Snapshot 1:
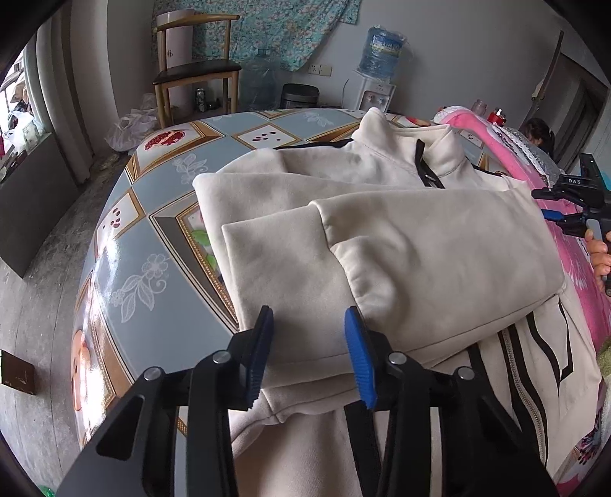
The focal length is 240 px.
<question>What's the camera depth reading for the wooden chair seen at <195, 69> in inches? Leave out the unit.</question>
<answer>28.4</answer>
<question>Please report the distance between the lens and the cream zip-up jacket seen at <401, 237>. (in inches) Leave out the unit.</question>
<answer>6.1</answer>
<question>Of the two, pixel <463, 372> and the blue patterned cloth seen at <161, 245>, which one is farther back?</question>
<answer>blue patterned cloth seen at <161, 245></answer>
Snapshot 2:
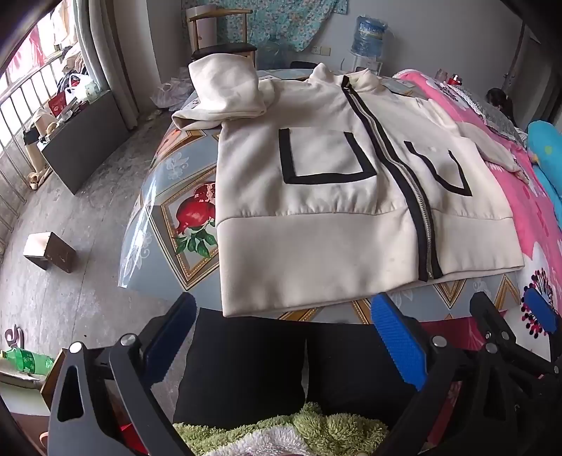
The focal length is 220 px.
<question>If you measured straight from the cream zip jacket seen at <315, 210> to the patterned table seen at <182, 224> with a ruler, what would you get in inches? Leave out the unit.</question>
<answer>5.8</answer>
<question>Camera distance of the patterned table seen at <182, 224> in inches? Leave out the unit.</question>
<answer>8.8</answer>
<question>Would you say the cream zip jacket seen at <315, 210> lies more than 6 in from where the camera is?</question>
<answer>Yes</answer>
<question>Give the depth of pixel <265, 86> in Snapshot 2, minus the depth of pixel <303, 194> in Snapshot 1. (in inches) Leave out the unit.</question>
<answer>7.7</answer>
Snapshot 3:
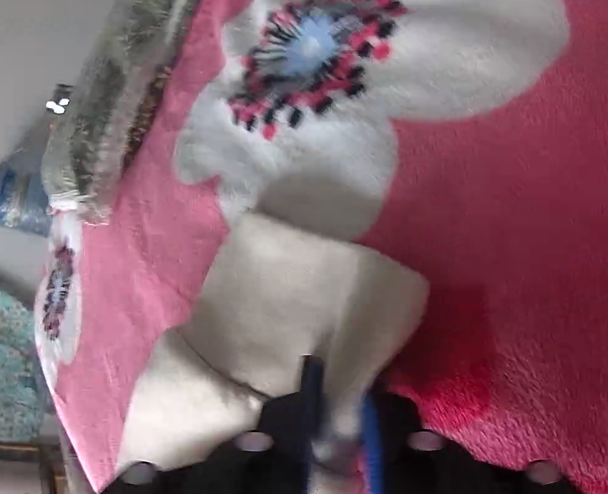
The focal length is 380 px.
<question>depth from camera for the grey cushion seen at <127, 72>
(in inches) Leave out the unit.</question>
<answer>13.4</answer>
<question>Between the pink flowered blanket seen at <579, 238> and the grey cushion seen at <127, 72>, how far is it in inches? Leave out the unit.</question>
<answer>15.9</answer>
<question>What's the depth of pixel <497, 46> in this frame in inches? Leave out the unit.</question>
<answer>4.9</answer>
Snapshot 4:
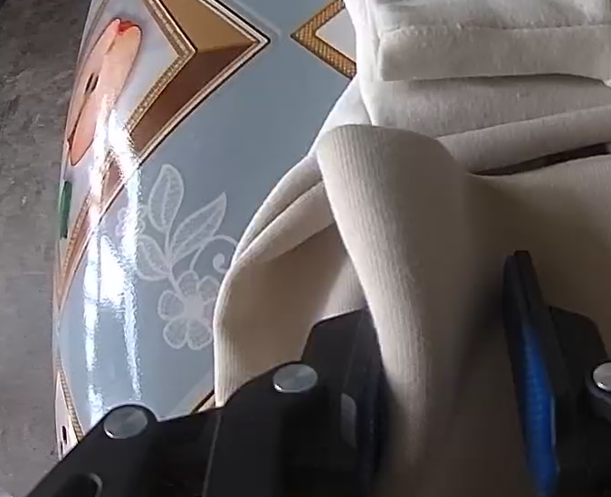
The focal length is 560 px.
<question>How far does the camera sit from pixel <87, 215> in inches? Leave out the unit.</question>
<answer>7.5</answer>
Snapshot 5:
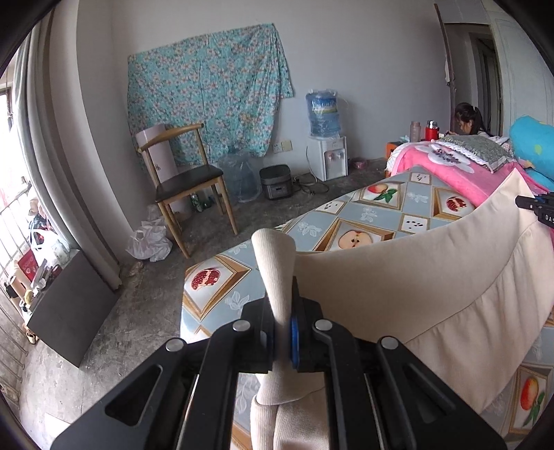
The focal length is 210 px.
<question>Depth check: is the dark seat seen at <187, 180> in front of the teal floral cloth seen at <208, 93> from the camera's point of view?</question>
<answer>Yes</answer>
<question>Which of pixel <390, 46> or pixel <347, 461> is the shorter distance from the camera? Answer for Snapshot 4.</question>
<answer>pixel <347, 461></answer>
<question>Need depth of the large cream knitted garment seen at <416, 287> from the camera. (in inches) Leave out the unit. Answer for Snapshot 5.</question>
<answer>5.3</answer>
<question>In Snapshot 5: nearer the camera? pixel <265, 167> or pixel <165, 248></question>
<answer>pixel <165, 248></answer>
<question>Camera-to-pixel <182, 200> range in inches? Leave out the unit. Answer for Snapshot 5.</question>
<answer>60.7</answer>
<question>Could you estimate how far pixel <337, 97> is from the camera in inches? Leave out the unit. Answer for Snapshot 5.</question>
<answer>60.8</answer>
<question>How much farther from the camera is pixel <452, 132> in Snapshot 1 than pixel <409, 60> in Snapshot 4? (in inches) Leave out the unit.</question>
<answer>5.4</answer>
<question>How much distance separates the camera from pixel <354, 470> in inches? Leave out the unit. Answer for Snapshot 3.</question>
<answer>4.2</answer>
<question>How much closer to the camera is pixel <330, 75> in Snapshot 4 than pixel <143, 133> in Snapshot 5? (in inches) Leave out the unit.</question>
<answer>40.6</answer>
